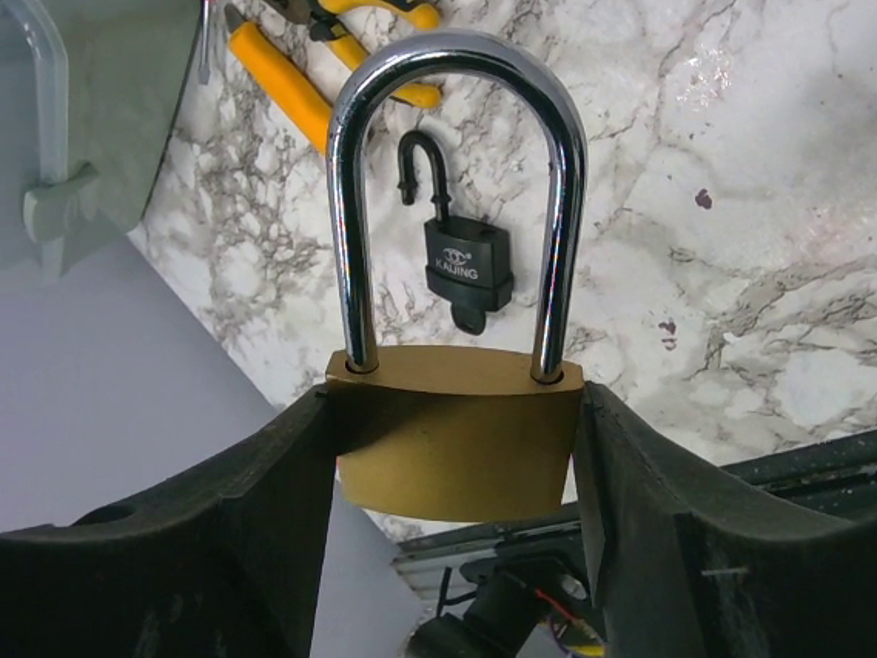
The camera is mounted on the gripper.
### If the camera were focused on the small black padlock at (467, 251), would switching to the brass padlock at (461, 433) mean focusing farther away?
no

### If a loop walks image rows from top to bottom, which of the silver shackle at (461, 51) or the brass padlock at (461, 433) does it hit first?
the silver shackle

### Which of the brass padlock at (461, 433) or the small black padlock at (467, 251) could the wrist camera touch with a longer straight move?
the small black padlock

